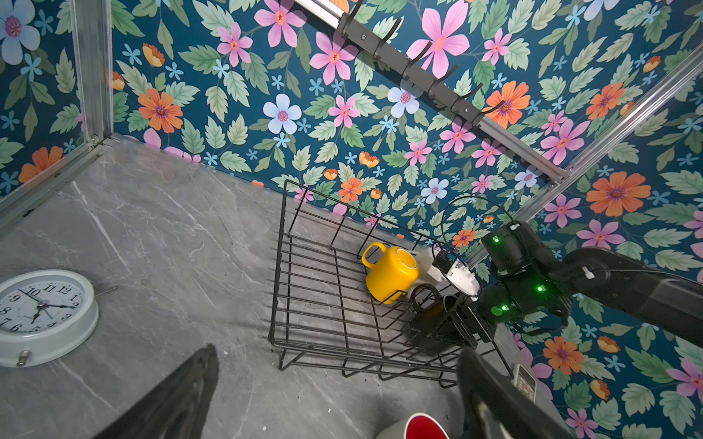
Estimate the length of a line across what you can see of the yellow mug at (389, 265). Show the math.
Real size ≈ 11.3 cm
Endpoints: (367, 288), (406, 250)
Apparent size = √((406 - 367)² + (288 - 250)²) = 54 px
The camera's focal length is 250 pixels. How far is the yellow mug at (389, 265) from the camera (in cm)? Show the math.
Depth = focal length · real size / apparent size = 250 · 11.3 / 54 = 52.3 cm
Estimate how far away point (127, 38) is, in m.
0.470
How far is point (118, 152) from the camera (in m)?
0.506
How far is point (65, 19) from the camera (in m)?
0.412
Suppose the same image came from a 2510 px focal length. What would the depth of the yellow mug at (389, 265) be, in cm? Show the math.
Depth = focal length · real size / apparent size = 2510 · 11.3 / 54 = 525.2 cm
